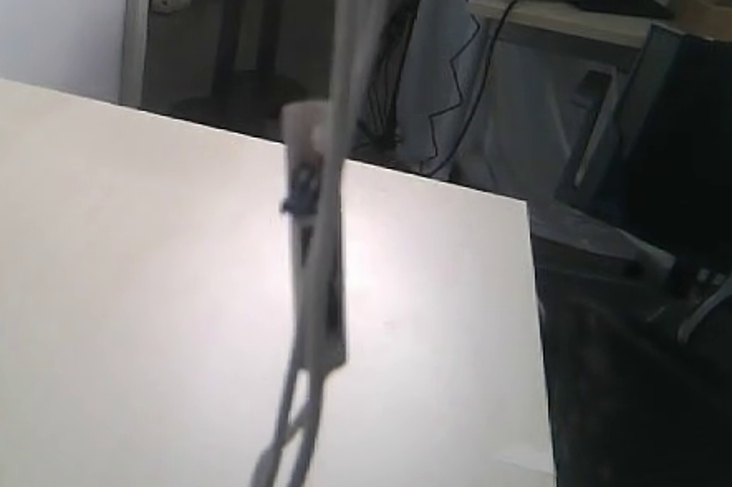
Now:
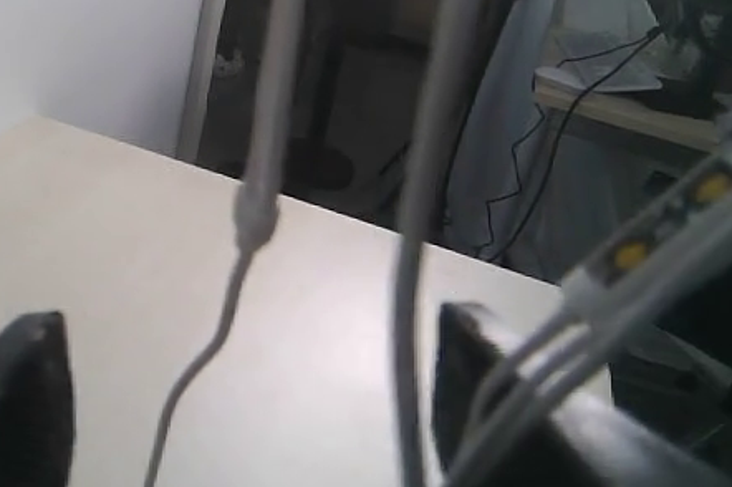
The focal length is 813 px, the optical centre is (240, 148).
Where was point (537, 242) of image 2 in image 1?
[486, 151]
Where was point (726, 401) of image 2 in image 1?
[667, 285]
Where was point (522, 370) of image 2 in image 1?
on the gripper
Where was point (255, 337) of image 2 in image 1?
[194, 269]
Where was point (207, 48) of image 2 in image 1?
out of view
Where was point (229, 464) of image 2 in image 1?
[171, 391]
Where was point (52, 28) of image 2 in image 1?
out of view
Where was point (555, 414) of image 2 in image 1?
on the gripper
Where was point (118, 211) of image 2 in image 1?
[53, 160]
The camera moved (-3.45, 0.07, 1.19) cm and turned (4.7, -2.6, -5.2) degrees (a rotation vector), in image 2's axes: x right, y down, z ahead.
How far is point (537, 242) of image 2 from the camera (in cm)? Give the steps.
Same point in image 1: (486, 151)
Lens distortion: small
Without the rotation = (486, 151) rotated by (-4.7, 2.6, 5.2) degrees = (524, 243)
Shift in x = 524 - 537 = -13 px
Pixels from centre = 524 - 240 = 284 px
Depth = (focal length × move right - pixels from centre × move ahead) / shift = (813 × (-3.45) - 284 × 1.19) / (-13) = (-2804.85 - 337.96) / (-13) = -3142.81 / (-13) = 241.8 cm
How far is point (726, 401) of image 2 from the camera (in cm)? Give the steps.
Same point in image 1: (667, 285)
Lens distortion: small
Without the rotation = (667, 285) rotated by (-4.7, 2.6, 5.2) degrees = (706, 401)
Shift in x = 706 - 726 = -20 px
Pixels from centre = 706 - 240 = 466 px
Depth = (focal length × move right - pixels from centre × move ahead) / shift = (813 × (-3.45) - 466 × 1.19) / (-20) = (-2804.85 - 554.54) / (-20) = -3359.39 / (-20) = 168.0 cm
